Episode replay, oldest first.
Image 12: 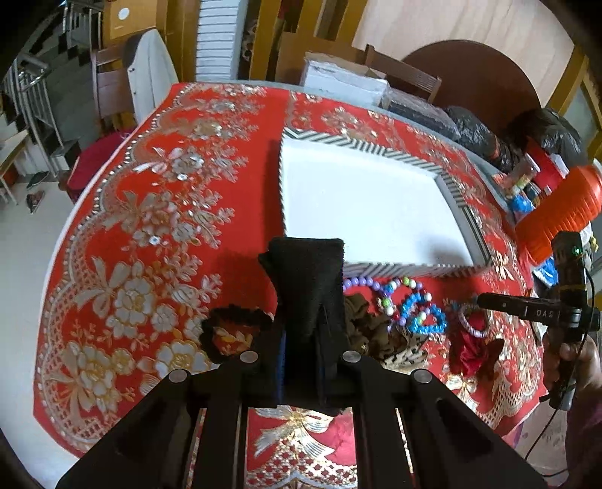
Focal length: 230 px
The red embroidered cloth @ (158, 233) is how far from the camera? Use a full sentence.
The red embroidered cloth @ (158, 233) lies at roughly 22.6 cm from the camera.
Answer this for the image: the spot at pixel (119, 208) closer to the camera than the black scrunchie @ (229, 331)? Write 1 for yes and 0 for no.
0
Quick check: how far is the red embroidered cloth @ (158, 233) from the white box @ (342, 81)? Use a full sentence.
A straight line from the red embroidered cloth @ (158, 233) to the white box @ (342, 81) would be 67.4 cm long.
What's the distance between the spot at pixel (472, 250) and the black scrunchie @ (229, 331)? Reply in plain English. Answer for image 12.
Straight-line distance, the spot at pixel (472, 250) to the black scrunchie @ (229, 331): 38.8 cm.
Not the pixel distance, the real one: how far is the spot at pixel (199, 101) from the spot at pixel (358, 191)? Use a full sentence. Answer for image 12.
The distance separating the spot at pixel (199, 101) and the spot at pixel (358, 191) is roughly 40.1 cm.
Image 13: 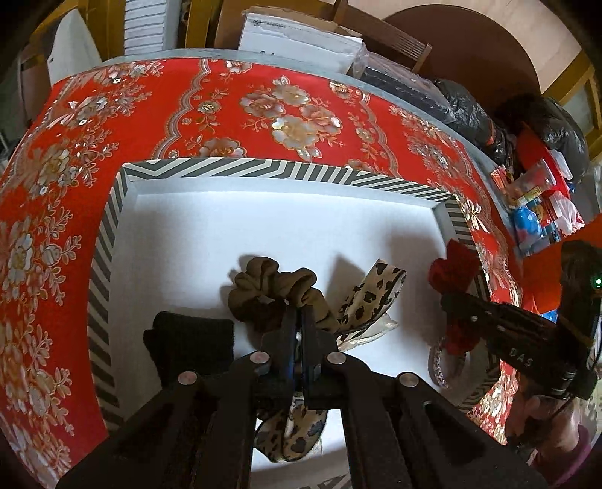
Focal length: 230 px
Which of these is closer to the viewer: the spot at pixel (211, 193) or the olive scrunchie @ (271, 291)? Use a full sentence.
Measured from the camera, the closer of the spot at pixel (211, 193) and the olive scrunchie @ (271, 291) is the olive scrunchie @ (271, 291).
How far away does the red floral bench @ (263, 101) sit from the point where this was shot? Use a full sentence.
Looking through the camera, the red floral bench @ (263, 101) is about 23.8 cm away.
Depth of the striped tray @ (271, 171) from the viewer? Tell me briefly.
The depth of the striped tray @ (271, 171) is 16.1 cm.
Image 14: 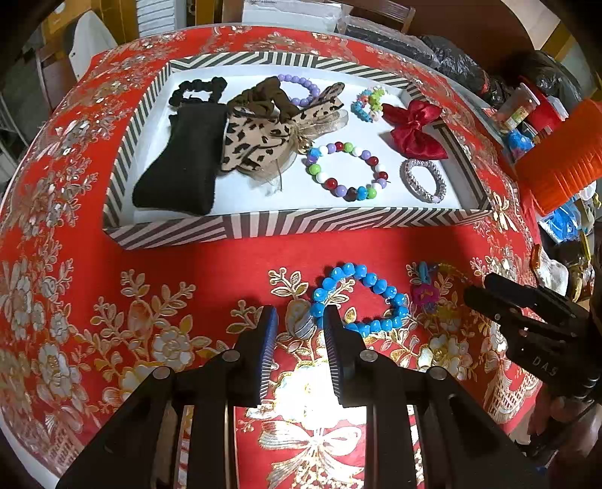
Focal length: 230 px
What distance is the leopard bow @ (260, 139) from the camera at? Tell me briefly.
The leopard bow @ (260, 139) is at a depth of 14.2 cm.
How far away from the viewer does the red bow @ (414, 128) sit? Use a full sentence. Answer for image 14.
The camera is separated from the red bow @ (414, 128) by 21.0 cm.
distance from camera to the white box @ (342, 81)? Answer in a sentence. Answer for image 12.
The distance from the camera to the white box @ (342, 81) comes out to 56.2 cm.
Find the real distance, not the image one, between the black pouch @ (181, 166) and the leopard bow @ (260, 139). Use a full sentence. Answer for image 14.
Measured point to point, the black pouch @ (181, 166) and the leopard bow @ (260, 139) are 5.5 cm apart.
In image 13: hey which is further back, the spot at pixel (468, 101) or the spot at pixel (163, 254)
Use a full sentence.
Of the spot at pixel (468, 101) and the spot at pixel (163, 254), the more distant from the viewpoint is the spot at pixel (468, 101).
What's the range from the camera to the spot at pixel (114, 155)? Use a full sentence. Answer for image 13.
The spot at pixel (114, 155) appears at a camera distance of 15.1 cm.
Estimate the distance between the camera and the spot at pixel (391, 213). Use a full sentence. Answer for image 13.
By my estimate, the spot at pixel (391, 213) is 22.2 cm from the camera.
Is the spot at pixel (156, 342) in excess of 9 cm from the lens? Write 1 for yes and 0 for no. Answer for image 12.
1
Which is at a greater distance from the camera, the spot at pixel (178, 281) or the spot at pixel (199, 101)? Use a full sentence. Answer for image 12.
Comparing the spot at pixel (199, 101) and the spot at pixel (178, 281), the more distant object is the spot at pixel (199, 101).
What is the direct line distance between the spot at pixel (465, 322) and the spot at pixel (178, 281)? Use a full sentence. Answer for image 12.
The spot at pixel (178, 281) lies at a distance from the spot at pixel (465, 322) of about 34.6 cm.
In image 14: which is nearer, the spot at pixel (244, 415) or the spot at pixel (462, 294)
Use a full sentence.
Of the spot at pixel (244, 415) and the spot at pixel (462, 294), the lower depth value goes to the spot at pixel (244, 415).
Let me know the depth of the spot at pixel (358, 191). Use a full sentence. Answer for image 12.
Relative to the camera, the spot at pixel (358, 191) sits at a depth of 32.3 cm.
